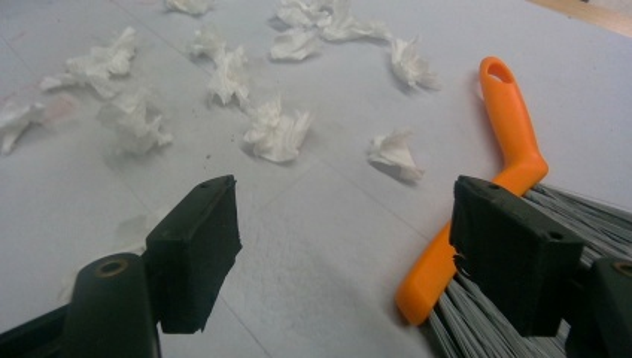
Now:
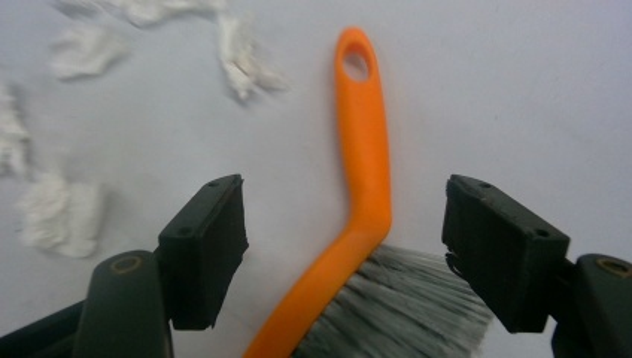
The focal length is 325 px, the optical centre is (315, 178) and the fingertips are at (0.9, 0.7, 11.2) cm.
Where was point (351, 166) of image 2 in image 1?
[502, 132]
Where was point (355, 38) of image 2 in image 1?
[495, 62]
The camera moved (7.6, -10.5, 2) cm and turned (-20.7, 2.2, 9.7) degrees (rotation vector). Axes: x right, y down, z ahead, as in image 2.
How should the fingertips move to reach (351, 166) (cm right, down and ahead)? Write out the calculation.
Match in image 1: (502, 132)
Lens distortion: small
Corrected for the turn = (502, 132) rotated by (20.7, -2.2, -9.7) degrees = (489, -33)
Shift in y = -33 - 166 = -199 px
Pixels from centre = -33 - 178 = -211 px
Depth = (focal length · move down - pixels from centre · move ahead) / shift = (325 · (-10.5) - (-211) · 2) / (-199) = (-3412.5 - (-422)) / (-199) = -2990.5 / (-199) = 15.0 cm
Right of the camera = (x - centre x) · depth / focal length = (351 - 315) · 15.0 / 325 = 1.7 cm
Down from the camera = (y - centre y) · depth / focal length = (166 - 178) · 15.0 / 325 = -0.6 cm
Offset = (right, down, depth) - fingertips = (1.7, -0.6, 15.0) - (0.9, 0.7, 11.2) = (0.8, -1.3, 3.8) cm
If I closed now, would that point be between the fingertips? no
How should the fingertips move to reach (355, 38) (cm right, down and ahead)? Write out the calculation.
Match in image 1: (495, 62)
Lens distortion: small
Corrected for the turn = (495, 62) rotated by (20.7, -2.2, -9.7) degrees = (484, -131)
Shift in y = -131 - 38 = -169 px
Pixels from centre = -131 - 178 = -309 px
Depth = (focal length · move down - pixels from centre · move ahead) / shift = (325 · (-10.5) - (-309) · 2) / (-169) = (-3412.5 - (-618)) / (-169) = -2794.5 / (-169) = 16.5 cm
Right of the camera = (x - centre x) · depth / focal length = (355 - 315) · 16.5 / 325 = 2.0 cm
Down from the camera = (y - centre y) · depth / focal length = (38 - 178) · 16.5 / 325 = -7.1 cm
Offset = (right, down, depth) - fingertips = (2.0, -7.1, 16.5) - (0.9, 0.7, 11.2) = (1.1, -7.8, 5.3) cm
If I closed now, would that point be between the fingertips? no
